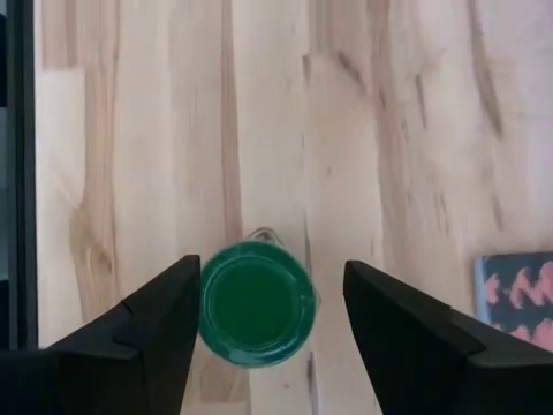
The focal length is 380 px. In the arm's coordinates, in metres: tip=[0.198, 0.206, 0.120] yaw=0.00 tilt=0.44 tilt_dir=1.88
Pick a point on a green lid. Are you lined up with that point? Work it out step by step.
Green lid: at (256, 302)
Where the gripper would land: (279, 266)
Gap right in the image ≈ -0.008 m
Gap up in the image ≈ -0.013 m
Image right, in the arm's axes = (cos(yaw), sin(yaw)) = (cos(0.00), sin(0.00)) = (1.000, 0.000)
Image up, in the arm's axes = (-sin(yaw), cos(yaw)) = (0.000, 1.000)
Move = gap right × image right + gap up × image up = -0.008 × (1.000, 0.000) + (-0.013) × (0.000, 1.000) = (-0.008, -0.013) m
Target = tip + move = (0.198, 0.206) + (-0.008, -0.013) = (0.190, 0.193) m
Length of the move = √((-0.008)² + (-0.013)²) = 0.015 m
Lined up (within 0.02 m)? 0.015 < 0.02, so yes
